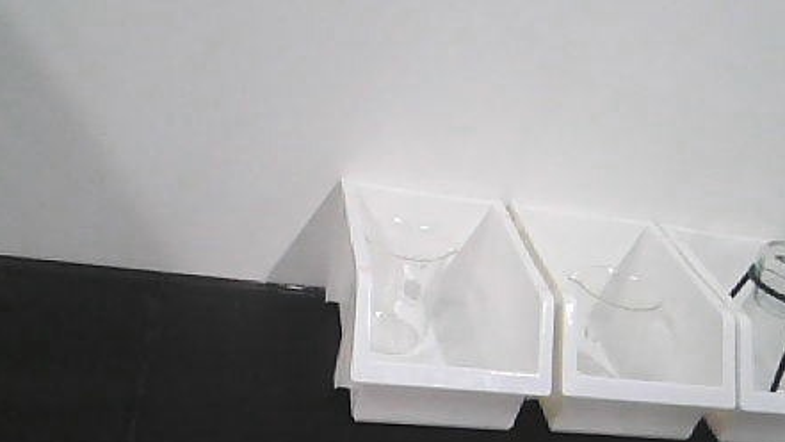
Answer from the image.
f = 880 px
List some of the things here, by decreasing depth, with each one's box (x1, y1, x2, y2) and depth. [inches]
- white plastic bin: [511, 205, 735, 438], 30.1 in
- white plastic bin: [324, 182, 554, 430], 29.5 in

